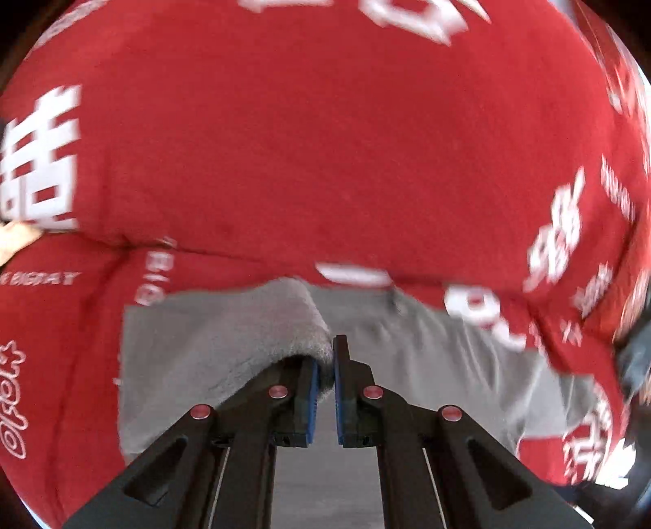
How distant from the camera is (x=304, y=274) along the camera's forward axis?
29.7cm

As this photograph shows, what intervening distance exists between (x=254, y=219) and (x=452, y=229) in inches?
8.09

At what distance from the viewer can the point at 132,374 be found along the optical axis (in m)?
0.162

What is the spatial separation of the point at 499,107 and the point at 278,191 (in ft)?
0.775

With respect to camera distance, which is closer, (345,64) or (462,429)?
(462,429)

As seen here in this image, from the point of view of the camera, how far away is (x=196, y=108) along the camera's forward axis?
0.530ft

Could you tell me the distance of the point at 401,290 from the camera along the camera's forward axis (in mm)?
311

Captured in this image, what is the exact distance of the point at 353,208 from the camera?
228 mm

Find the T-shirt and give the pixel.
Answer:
[212, 346]

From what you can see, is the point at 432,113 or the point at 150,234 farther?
the point at 150,234

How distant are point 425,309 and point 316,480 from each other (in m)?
0.221

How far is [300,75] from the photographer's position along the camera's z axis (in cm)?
15.3

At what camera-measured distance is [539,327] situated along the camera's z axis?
1.127ft

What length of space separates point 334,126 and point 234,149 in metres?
0.088

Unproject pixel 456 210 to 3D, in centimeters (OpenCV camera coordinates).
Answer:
(13.3, -6.8, 22.7)

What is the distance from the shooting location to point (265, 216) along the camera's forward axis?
0.233 m

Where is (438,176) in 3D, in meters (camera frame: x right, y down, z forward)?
(0.105, -0.095, 0.206)
